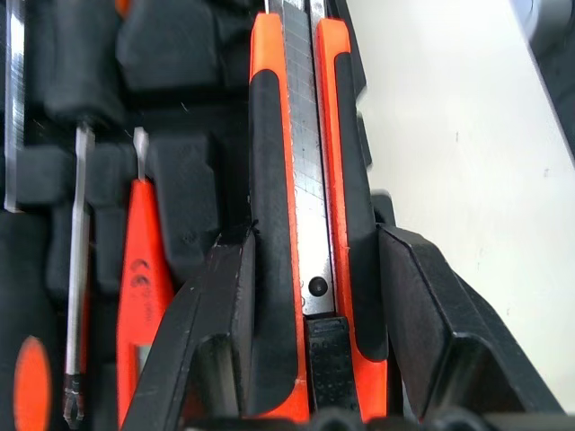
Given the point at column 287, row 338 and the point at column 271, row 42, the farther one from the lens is the point at column 271, row 42.
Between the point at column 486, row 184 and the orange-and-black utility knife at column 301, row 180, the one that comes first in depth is the orange-and-black utility knife at column 301, row 180.
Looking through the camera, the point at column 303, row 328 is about 0.09 m away.
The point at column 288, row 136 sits 0.10 m from the camera.
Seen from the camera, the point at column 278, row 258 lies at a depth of 0.09 m.
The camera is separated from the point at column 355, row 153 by 0.11 m.
